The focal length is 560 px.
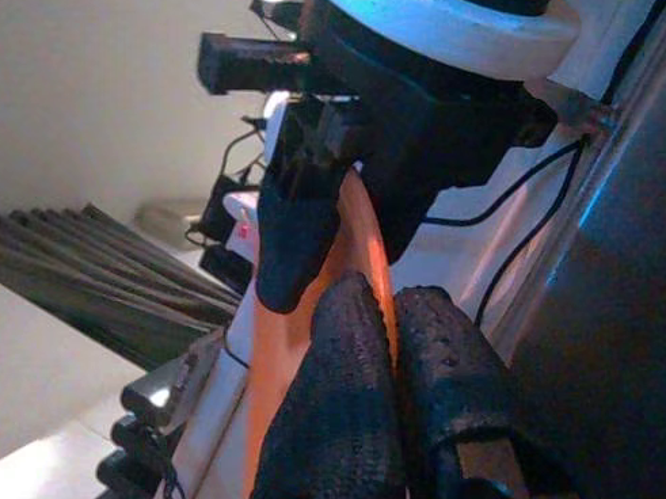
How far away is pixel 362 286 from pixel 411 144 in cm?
4.8

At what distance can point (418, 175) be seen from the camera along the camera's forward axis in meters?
0.135

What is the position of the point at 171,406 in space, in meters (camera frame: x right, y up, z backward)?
(-0.175, -0.171, -0.590)

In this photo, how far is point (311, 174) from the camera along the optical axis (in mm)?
152

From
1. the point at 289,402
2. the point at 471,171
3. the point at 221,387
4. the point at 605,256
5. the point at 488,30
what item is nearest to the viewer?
the point at 289,402

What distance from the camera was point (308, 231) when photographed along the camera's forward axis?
16.7 cm

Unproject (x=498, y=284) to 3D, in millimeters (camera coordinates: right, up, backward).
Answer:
(151, -32, -494)

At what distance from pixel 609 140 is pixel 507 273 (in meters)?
0.140

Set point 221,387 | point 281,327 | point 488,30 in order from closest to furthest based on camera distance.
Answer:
point 488,30
point 281,327
point 221,387

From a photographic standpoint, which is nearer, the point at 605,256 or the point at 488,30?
the point at 488,30

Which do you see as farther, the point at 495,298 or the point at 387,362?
the point at 495,298

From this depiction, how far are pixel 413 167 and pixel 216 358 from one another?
1.782 ft

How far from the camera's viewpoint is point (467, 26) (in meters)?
0.105

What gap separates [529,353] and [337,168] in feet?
1.096

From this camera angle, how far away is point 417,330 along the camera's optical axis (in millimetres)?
78

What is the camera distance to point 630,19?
48.1 cm

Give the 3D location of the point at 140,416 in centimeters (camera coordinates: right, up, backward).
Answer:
(-22.2, -19.4, -62.9)

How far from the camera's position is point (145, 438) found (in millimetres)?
635

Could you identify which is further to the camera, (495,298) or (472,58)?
(495,298)

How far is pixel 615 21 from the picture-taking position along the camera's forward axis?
48.6 centimetres

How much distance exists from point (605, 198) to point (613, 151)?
0.126ft

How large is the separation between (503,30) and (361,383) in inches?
3.07

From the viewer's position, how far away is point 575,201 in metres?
0.434
